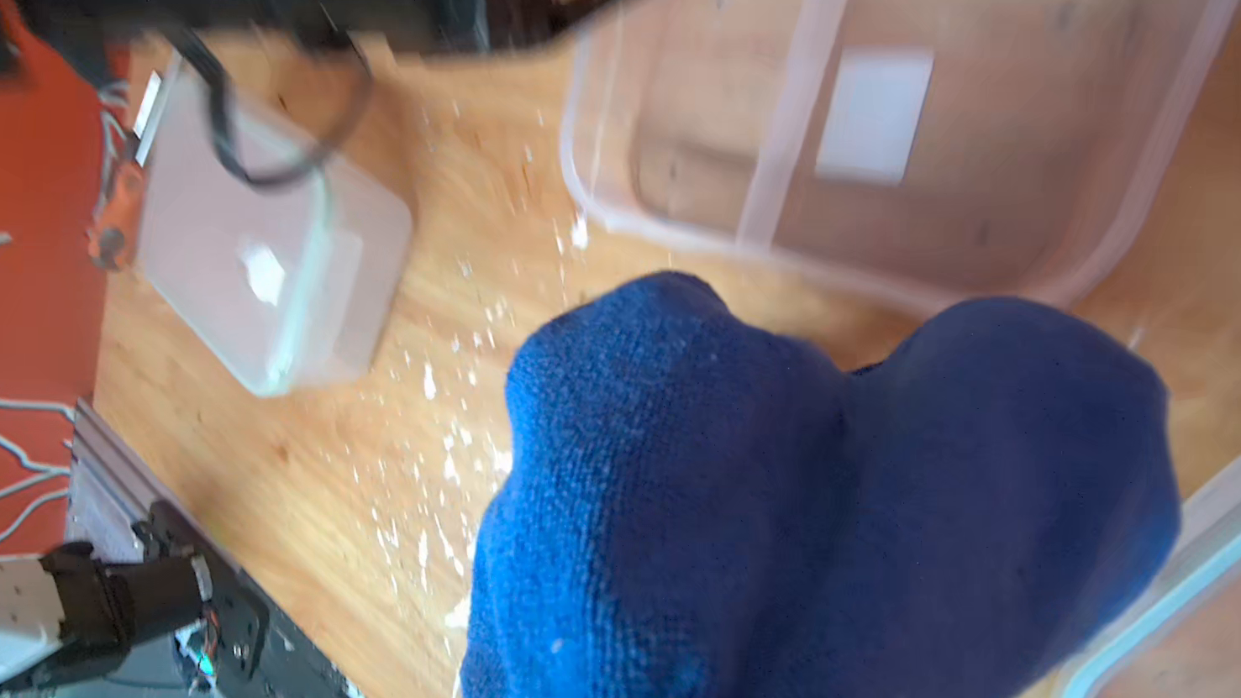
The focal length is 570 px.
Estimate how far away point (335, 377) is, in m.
0.373
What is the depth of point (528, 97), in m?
0.323
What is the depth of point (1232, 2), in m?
0.182
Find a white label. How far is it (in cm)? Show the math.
Location: (880, 91)
Endpoints: (831, 102), (917, 123)
Size in the image = √((917 − 831)² + (123 − 102)²) = 89 px
Physical size ≈ 3.5 cm
Depth = focal length × physical size / size in the image = 570 × 3.5 / 89 = 22.4 cm
